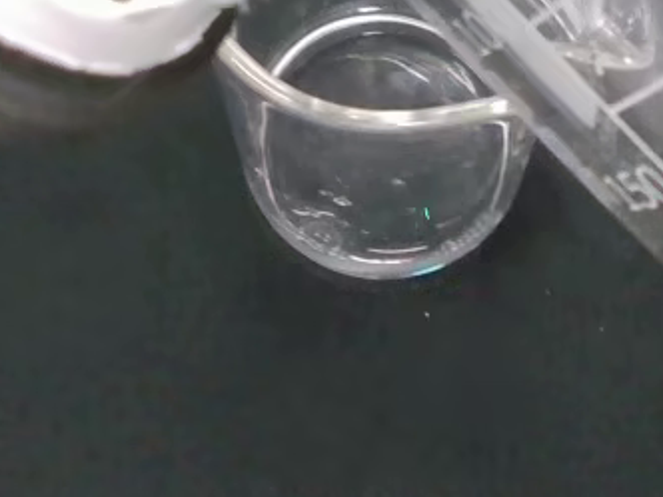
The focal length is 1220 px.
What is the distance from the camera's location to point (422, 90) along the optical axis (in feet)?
0.927

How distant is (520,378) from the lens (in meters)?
0.268

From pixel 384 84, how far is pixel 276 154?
38 millimetres

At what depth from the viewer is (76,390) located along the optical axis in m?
0.270

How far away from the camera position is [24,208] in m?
0.281

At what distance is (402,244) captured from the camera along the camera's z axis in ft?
0.898

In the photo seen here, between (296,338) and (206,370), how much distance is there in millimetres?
21

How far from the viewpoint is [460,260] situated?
0.275m

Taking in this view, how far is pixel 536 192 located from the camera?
27.9cm

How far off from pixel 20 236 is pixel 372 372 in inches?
3.34

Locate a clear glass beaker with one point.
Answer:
[380, 166]

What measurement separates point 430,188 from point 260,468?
2.79 inches

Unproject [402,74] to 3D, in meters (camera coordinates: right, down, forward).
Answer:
(0.017, -0.041, 0.284)

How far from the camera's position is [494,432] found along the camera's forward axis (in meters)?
0.265

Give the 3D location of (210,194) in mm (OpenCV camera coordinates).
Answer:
(-28, -12, 281)
